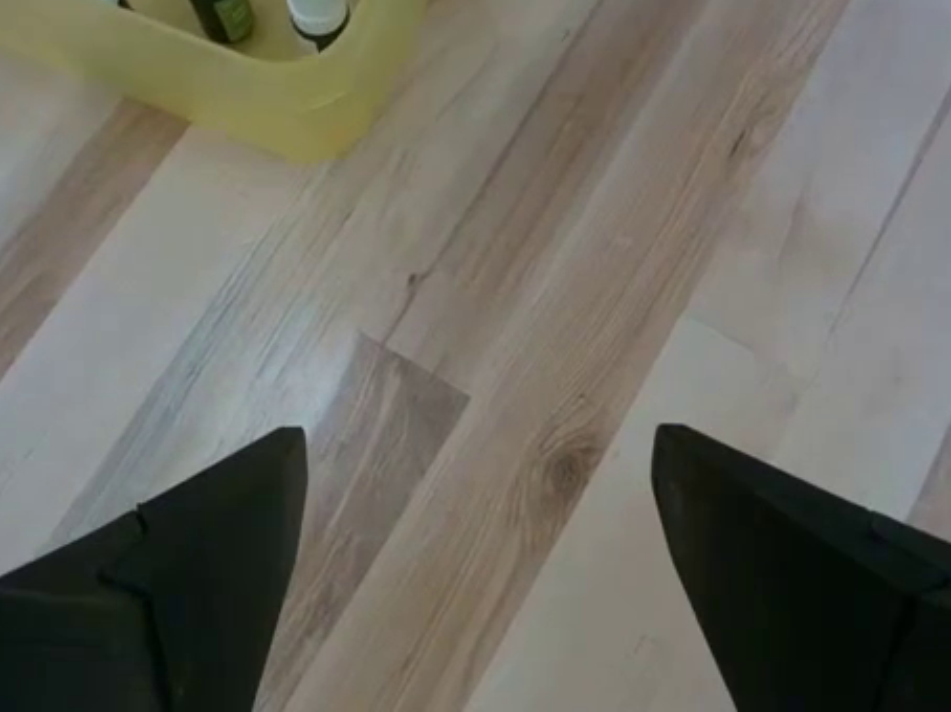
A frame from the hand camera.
1. The yellow plastic bin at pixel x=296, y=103: still ahead of the fingertips after they advance 7 cm in the direction they face?
Yes
2. In the tool frame, what's the up-or-down component of the offset to the yellow plastic bin from the tool axis (centimeters)? Answer in a sentence.
You need 5.3 cm up.
3. Find the left/right offset of the yellow plastic bin relative to the tips of the gripper. (Unit: centimeters) Answer in a sentence.
I'd say 4.7 cm to the left.
